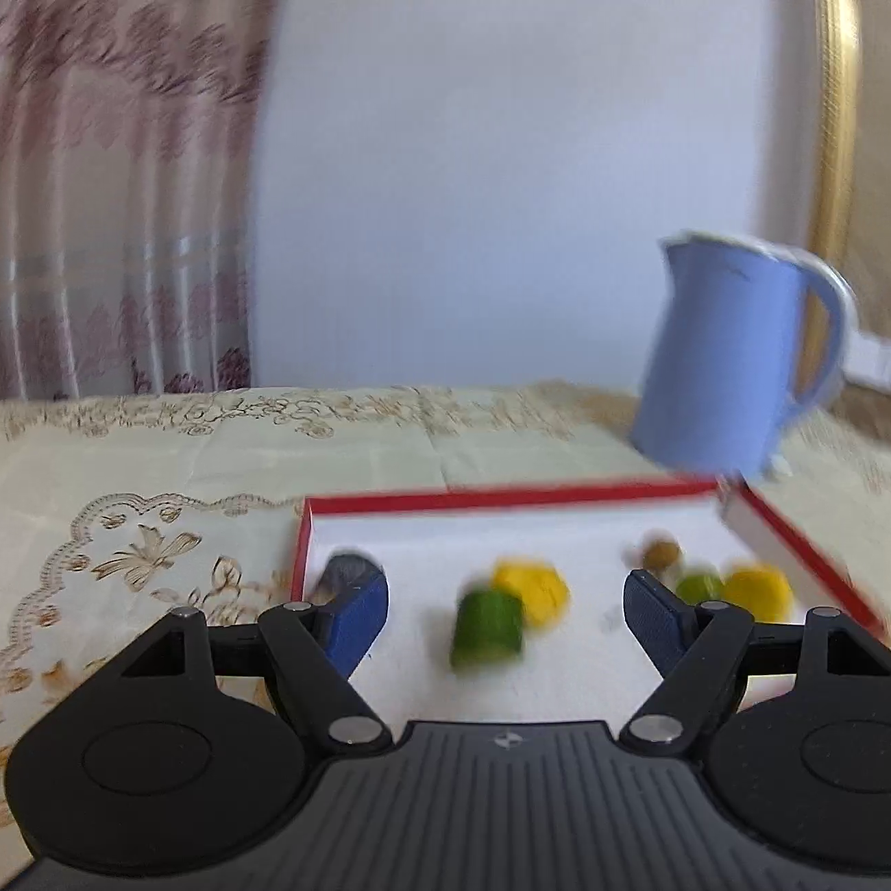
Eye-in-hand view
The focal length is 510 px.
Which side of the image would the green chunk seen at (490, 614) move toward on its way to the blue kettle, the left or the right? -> Right
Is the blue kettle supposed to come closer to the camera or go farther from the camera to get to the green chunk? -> Closer
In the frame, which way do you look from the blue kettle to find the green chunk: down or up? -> Down
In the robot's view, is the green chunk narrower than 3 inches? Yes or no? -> Yes
